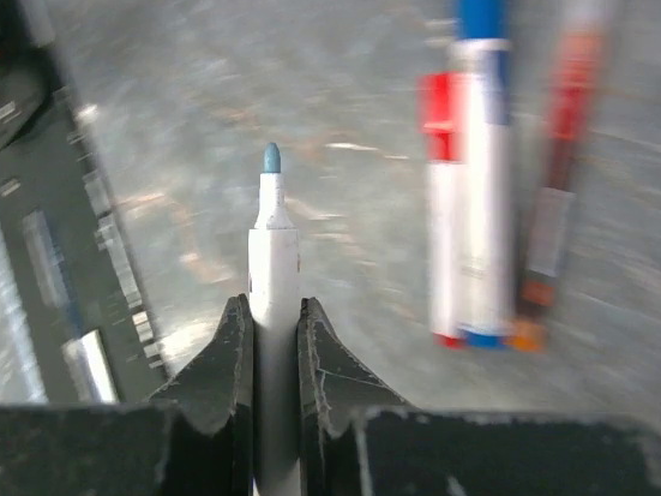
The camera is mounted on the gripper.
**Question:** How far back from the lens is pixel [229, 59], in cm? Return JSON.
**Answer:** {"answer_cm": 26.8}

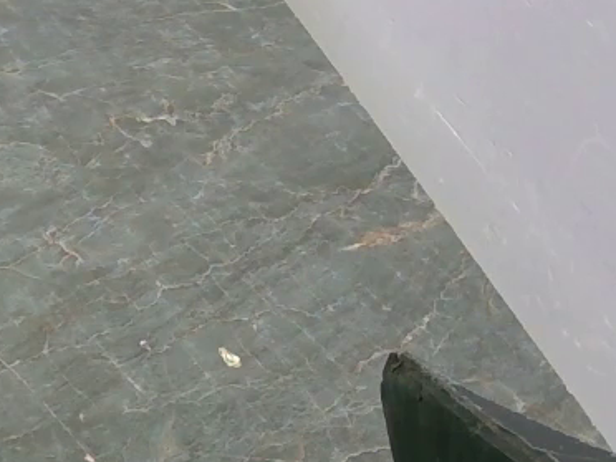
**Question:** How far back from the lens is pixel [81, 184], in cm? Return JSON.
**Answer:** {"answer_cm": 31.8}

